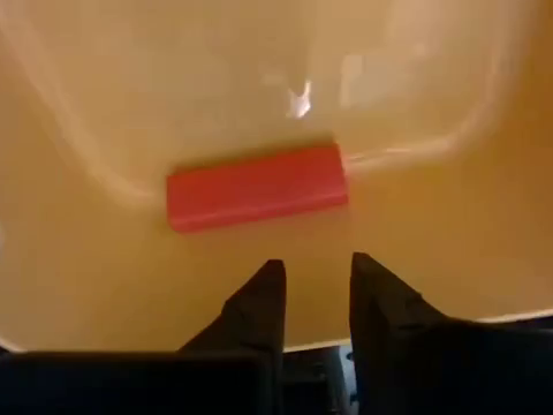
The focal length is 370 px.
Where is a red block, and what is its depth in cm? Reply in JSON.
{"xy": [257, 188], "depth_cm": 15.7}
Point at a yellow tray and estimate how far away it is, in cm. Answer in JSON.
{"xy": [467, 231], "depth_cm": 14.8}
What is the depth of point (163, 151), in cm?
16.1
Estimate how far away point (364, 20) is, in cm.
13.2
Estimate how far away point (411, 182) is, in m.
0.17
